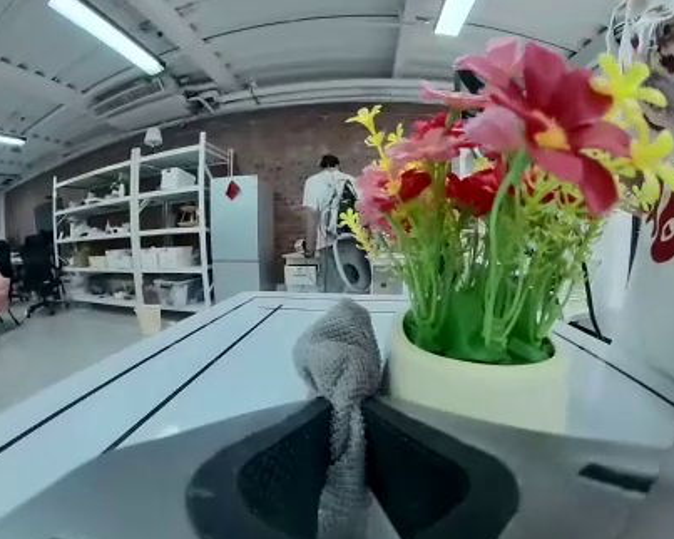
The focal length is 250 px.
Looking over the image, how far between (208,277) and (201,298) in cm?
33.8

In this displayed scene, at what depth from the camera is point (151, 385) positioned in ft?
0.627

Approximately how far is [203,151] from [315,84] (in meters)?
1.412

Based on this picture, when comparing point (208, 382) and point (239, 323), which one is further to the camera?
point (239, 323)

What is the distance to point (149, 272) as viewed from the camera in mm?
2587

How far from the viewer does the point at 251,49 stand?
214.1cm

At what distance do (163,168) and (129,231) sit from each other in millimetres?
912

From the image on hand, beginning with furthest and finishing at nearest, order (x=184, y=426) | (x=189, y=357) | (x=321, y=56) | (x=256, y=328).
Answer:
(x=321, y=56) > (x=256, y=328) > (x=189, y=357) > (x=184, y=426)

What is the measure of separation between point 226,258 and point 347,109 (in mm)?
2251

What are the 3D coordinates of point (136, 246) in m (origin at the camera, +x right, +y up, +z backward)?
(-2.383, 0.277, -2.553)

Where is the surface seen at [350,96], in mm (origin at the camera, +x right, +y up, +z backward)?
(150, 2026, -2625)

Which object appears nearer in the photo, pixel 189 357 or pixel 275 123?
pixel 189 357

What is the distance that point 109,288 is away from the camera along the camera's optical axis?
9.922 ft

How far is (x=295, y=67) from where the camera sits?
99.55 inches

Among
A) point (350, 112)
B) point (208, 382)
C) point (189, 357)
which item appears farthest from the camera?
point (350, 112)

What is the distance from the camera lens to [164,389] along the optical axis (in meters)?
0.190

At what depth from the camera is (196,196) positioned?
2782 millimetres

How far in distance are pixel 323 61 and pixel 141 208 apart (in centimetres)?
281.9

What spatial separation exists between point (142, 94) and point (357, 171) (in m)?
2.796

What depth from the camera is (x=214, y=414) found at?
166 millimetres

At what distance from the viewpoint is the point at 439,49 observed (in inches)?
81.11

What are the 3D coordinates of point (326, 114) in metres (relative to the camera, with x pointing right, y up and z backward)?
(-0.127, 1.899, -2.825)

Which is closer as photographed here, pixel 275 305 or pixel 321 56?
pixel 275 305
